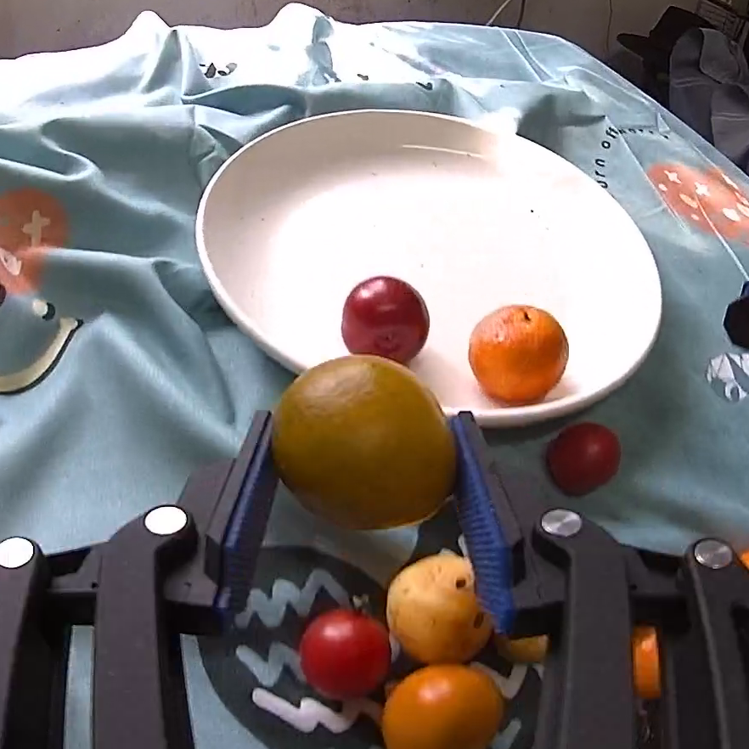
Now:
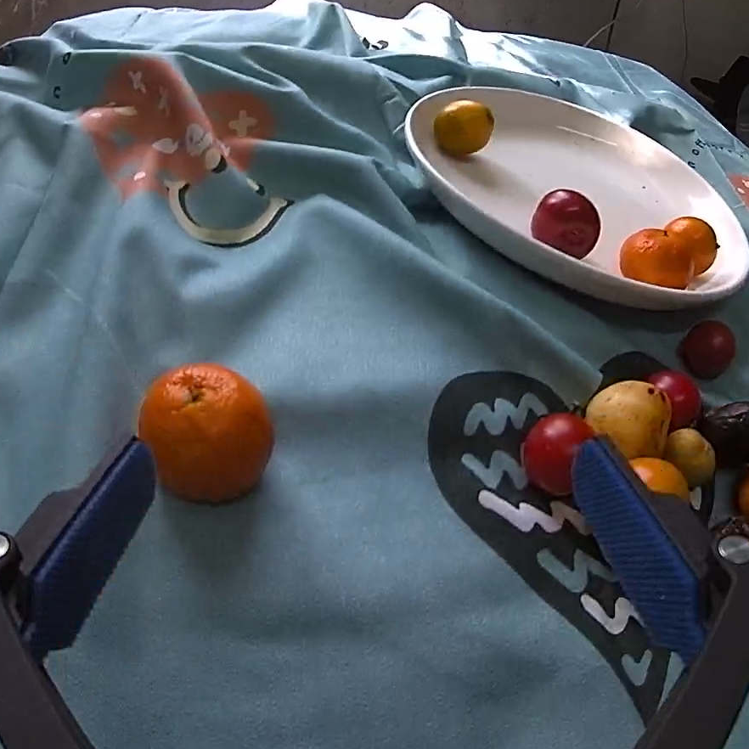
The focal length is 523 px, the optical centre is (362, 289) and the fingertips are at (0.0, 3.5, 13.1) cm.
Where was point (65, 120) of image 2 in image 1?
out of view
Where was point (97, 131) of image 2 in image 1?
out of view
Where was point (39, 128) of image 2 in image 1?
out of view
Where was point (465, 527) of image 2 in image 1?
[238, 726]
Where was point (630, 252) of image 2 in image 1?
[480, 344]
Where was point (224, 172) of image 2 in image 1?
[4, 305]
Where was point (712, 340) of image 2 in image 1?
[586, 448]
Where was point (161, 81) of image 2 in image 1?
out of view
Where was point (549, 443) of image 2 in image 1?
[329, 648]
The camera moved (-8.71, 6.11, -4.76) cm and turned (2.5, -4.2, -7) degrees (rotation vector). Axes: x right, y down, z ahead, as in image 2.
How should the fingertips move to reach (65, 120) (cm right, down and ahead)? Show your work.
In image 1: out of view, so can't triangulate
Depth ≈ 25.9 cm
Right of the camera ≈ -17.4 cm
Down from the camera ≈ -9.9 cm
Offset = (right, down, depth) − fingertips = (-17.4, -9.9, 25.9) − (0.0, 3.5, 13.1) = (-17.4, -13.4, 12.8) cm
Between the fingers? no
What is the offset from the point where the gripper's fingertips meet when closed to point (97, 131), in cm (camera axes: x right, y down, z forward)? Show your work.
In image 1: out of view, so can't triangulate
Depth ≈ 26.5 cm
Right of the camera ≈ -15.3 cm
Down from the camera ≈ -9.2 cm
Offset = (right, down, depth) − fingertips = (-15.3, -9.2, 26.5) − (0.0, 3.5, 13.1) = (-15.3, -12.7, 13.4) cm
Between the fingers? no
